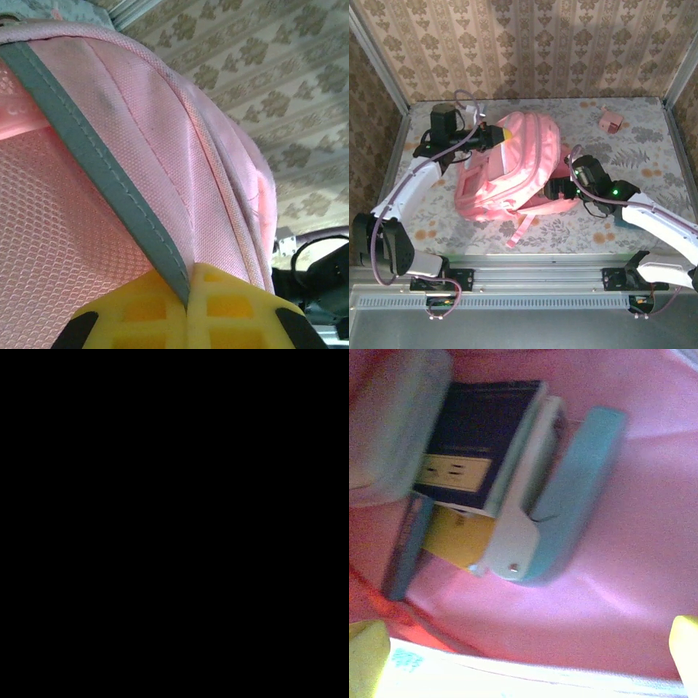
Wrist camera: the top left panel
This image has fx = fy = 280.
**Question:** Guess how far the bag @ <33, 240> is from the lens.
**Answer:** Roughly 10.8 centimeters.

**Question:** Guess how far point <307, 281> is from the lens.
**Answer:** Roughly 27.8 centimeters.

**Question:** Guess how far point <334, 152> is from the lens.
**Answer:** Roughly 68.1 centimeters.

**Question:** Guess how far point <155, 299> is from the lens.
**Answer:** Roughly 7.1 centimeters.

